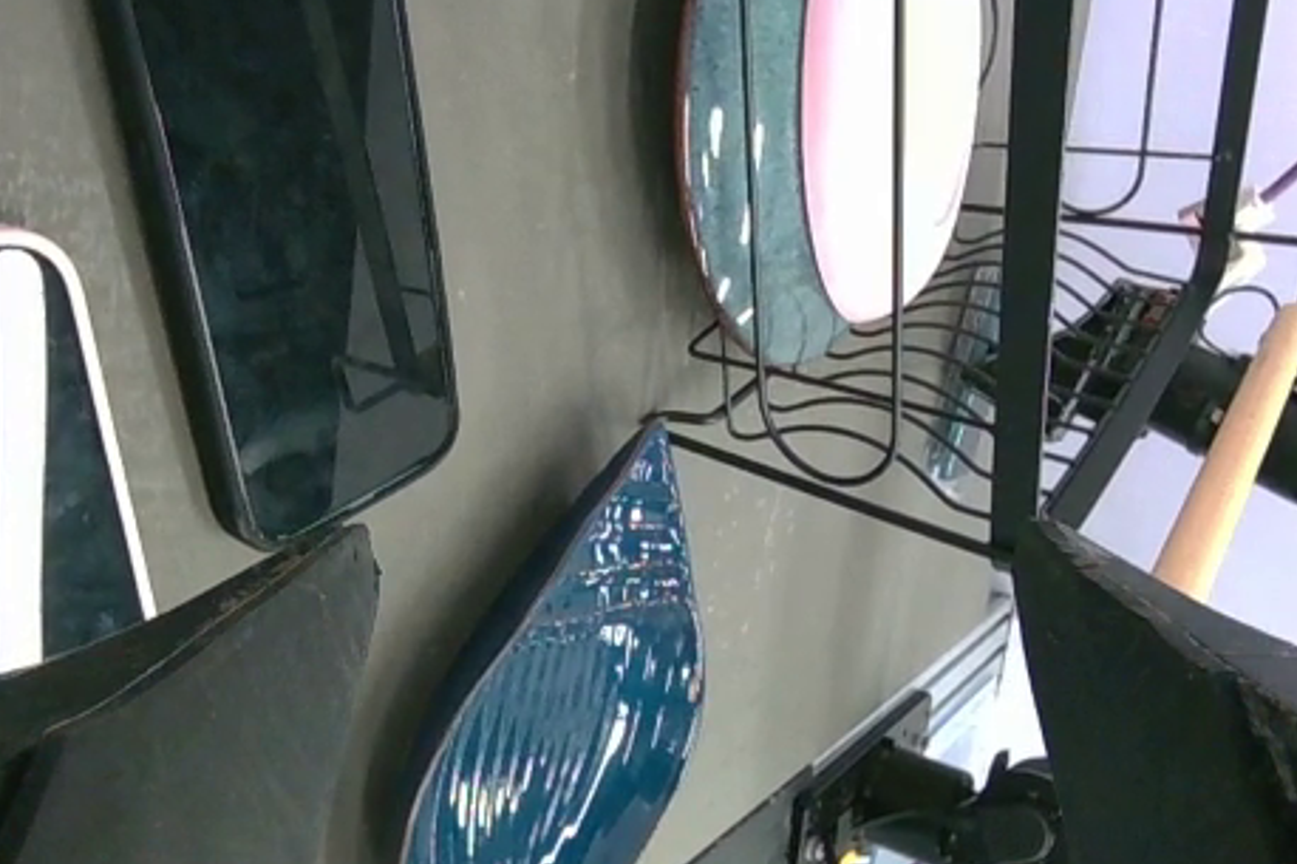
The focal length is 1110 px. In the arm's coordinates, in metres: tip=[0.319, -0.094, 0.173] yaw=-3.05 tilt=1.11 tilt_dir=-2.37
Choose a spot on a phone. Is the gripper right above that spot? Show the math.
Phone: at (250, 12)
Spot straight below the gripper: (101, 401)
Offset right in the image ≈ 0.043 m
Offset up in the image ≈ 0.078 m
Image right, in the arm's axes = (cos(yaw), sin(yaw)) = (cos(-3.05), sin(-3.05)) = (-0.996, -0.091)
Image up, in the arm's axes = (-sin(yaw), cos(yaw)) = (0.091, -0.996)
Move = offset right × image right + offset up × image up = 0.043 × (-0.996, -0.091) + 0.078 × (0.091, -0.996) = (-0.036, -0.082) m
Target = tip + move = (0.319, -0.094) + (-0.036, -0.082) = (0.283, -0.176) m
Distance to move = √((-0.036)² + (-0.082)²) = 0.090 m
Lined up (within 0.02 m)? 0.090 ≥ 0.02, so no
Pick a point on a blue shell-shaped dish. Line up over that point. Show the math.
Blue shell-shaped dish: at (559, 740)
Spot straight below the gripper: (101, 401)
Offset right in the image ≈ 0.139 m
Offset up in the image ≈ -0.153 m
Image right, in the arm's axes = (cos(yaw), sin(yaw)) = (cos(-3.05), sin(-3.05)) = (-0.996, -0.091)
Image up, in the arm's axes = (-sin(yaw), cos(yaw)) = (0.091, -0.996)
Move = offset right × image right + offset up × image up = 0.139 × (-0.996, -0.091) + (-0.153) × (0.091, -0.996) = (-0.152, 0.140) m
Target = tip + move = (0.319, -0.094) + (-0.152, 0.140) = (0.167, 0.046) m
Distance to move = √((-0.152)² + 0.140²) = 0.207 m
Lined up already (within 0.02 m)? 0.207 ≥ 0.02, so no
